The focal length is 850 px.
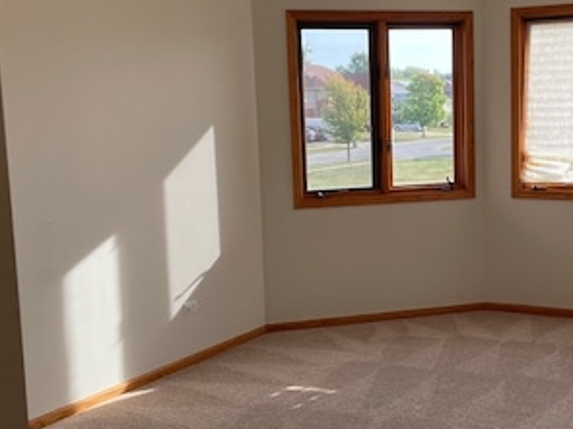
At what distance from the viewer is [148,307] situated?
4983 mm

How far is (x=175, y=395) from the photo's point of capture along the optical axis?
475cm

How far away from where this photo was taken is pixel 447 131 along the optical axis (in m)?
6.07

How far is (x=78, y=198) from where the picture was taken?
14.9ft

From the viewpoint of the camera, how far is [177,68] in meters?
5.10

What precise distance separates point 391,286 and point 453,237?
579 millimetres

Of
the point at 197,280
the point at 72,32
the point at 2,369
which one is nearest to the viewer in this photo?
the point at 2,369

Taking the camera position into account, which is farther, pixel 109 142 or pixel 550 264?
pixel 550 264

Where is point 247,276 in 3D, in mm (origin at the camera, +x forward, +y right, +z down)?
(5731, -248, 413)

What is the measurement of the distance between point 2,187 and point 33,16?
10.2ft

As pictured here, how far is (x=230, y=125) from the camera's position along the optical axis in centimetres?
549

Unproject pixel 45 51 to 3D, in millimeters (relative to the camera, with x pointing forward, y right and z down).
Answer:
(4339, -1163, -799)

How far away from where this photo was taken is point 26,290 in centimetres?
428

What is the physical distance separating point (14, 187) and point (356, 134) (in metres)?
2.51

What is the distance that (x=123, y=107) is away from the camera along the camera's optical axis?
15.7 feet

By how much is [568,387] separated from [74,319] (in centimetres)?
263

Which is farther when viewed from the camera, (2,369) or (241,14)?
(241,14)

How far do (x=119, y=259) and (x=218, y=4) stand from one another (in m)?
1.72

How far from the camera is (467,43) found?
5926 mm

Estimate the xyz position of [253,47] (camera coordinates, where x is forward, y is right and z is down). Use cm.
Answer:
(563, -21, -109)

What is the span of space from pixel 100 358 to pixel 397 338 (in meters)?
1.93

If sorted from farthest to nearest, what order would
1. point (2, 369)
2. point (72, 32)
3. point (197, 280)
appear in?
point (197, 280)
point (72, 32)
point (2, 369)

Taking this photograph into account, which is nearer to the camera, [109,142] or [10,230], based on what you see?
[10,230]
